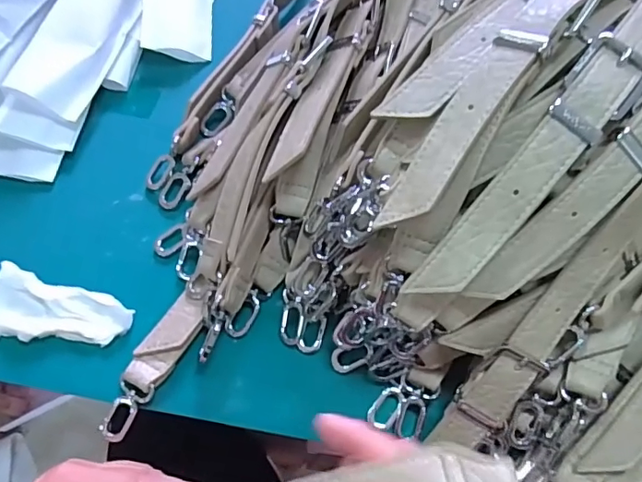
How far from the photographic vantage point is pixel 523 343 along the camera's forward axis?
0.947ft

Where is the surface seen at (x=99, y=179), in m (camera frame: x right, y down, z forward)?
(-0.169, -0.047, 0.405)

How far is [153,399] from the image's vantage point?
332 mm

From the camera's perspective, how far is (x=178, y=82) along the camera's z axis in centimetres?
44.6

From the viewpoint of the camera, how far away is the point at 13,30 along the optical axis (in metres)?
0.407

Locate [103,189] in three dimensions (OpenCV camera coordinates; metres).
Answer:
(-0.164, -0.039, 0.403)

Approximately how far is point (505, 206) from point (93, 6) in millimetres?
375

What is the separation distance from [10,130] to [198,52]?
160 mm

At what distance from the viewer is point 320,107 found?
332 mm

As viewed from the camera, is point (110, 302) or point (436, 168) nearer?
point (436, 168)

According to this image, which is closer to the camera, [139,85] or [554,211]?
[554,211]

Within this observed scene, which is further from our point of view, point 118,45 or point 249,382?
point 118,45

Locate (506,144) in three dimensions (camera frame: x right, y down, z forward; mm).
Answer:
(93, -48, 263)

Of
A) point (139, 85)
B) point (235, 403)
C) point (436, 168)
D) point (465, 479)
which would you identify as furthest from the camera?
point (139, 85)

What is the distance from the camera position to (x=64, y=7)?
0.429m

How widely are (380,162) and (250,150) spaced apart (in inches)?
3.72

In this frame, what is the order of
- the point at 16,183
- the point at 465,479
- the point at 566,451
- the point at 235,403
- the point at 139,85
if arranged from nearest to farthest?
the point at 465,479, the point at 566,451, the point at 235,403, the point at 16,183, the point at 139,85

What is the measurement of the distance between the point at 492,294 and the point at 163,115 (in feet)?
0.981

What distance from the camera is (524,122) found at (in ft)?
0.864

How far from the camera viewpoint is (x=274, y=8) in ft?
1.465

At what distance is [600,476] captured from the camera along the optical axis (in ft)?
0.980

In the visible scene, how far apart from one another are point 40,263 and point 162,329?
0.106 metres

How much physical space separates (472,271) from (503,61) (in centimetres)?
10.3
